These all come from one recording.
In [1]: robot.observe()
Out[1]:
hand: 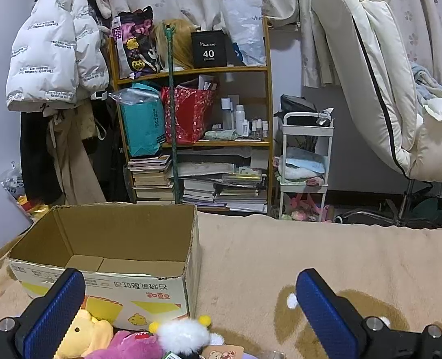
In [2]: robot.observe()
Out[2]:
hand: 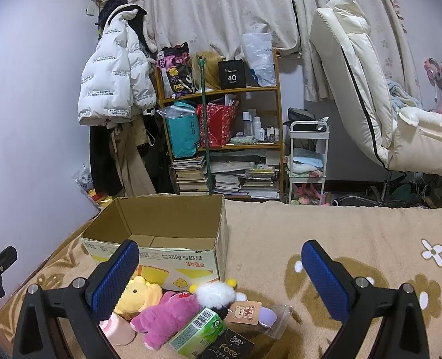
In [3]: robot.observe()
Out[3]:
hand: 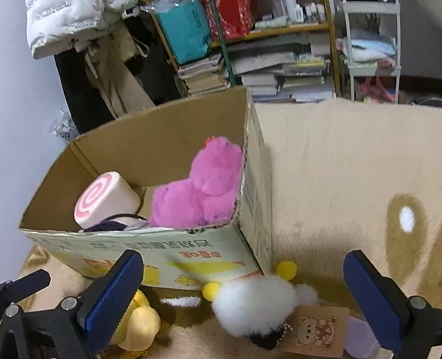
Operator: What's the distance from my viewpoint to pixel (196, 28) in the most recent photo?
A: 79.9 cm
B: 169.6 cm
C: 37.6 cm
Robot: A
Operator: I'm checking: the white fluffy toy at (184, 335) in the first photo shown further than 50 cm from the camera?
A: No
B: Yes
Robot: A
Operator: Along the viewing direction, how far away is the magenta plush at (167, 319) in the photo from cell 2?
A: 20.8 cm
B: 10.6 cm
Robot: A
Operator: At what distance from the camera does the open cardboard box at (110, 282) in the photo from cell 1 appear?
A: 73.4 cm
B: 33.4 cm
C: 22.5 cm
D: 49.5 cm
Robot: C
